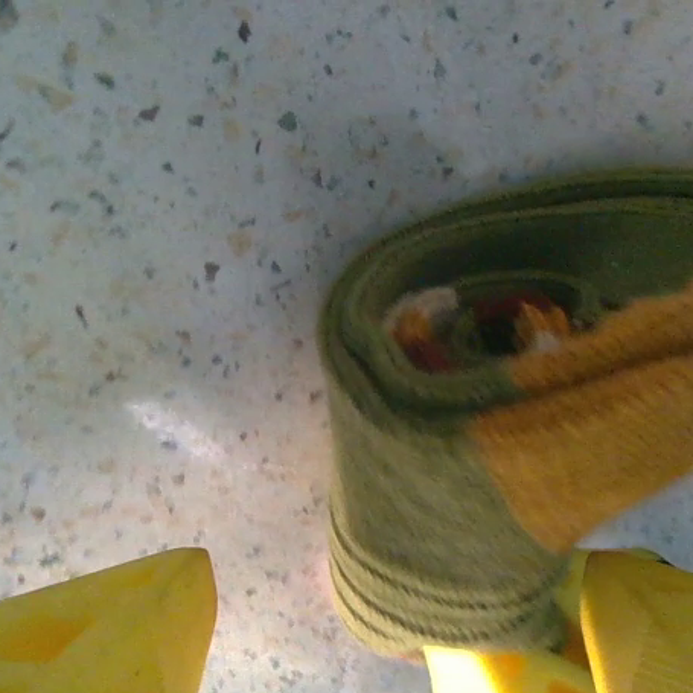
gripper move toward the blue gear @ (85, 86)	not in this picture
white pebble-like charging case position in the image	no white pebble-like charging case in this image
